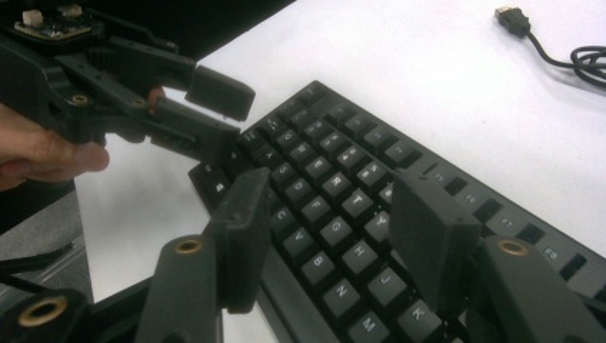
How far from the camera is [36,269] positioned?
1084 millimetres

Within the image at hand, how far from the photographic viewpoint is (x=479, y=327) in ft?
0.214

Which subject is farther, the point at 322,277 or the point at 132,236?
the point at 132,236

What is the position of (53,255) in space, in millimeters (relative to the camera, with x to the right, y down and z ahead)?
(-898, 302, 1112)

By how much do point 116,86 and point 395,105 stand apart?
186mm

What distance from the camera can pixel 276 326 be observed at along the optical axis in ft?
0.491

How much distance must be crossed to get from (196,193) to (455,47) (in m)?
0.246

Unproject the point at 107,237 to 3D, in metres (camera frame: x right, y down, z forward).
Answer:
(-0.151, 0.052, 0.239)

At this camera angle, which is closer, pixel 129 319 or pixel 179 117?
pixel 129 319

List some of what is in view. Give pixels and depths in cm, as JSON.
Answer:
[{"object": "keyboard", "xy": [336, 136], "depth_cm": 20.6}]

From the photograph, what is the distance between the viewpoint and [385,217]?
0.526 ft

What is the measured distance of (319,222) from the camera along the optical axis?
0.566 ft

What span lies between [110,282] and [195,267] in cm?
19.6

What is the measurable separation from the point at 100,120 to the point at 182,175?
5.05 inches

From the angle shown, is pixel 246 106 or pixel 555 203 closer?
pixel 555 203

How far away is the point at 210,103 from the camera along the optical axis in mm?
210

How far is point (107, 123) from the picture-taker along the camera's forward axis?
137 millimetres

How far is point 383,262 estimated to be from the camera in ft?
0.495
